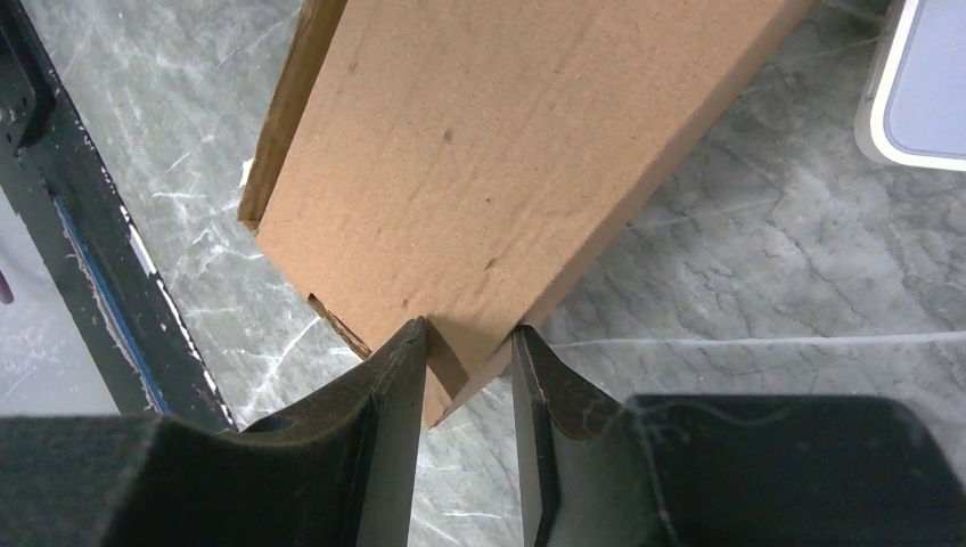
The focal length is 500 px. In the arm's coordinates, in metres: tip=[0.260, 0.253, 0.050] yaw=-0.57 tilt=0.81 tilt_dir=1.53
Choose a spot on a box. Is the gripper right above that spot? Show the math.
Box: at (494, 122)
Going straight down, the gripper lands at: (472, 333)
Offset right in the picture ≈ 0.012 m
Offset up in the picture ≈ 0.060 m
Picture right, in the arm's axes = (cos(yaw), sin(yaw)) = (cos(-0.57), sin(-0.57)) = (0.842, -0.540)
Picture up, in the arm's axes = (-sin(yaw), cos(yaw)) = (0.540, 0.842)
Move = offset right · picture right + offset up · picture up = 0.012 · (0.842, -0.540) + 0.060 · (0.540, 0.842) = (0.043, 0.044) m
Target = tip + move = (0.260, 0.253) + (0.043, 0.044) = (0.303, 0.297) m
Distance to move = √(0.043² + 0.044²) = 0.062 m
Lined up (within 0.02 m)? 0.062 ≥ 0.02, so no
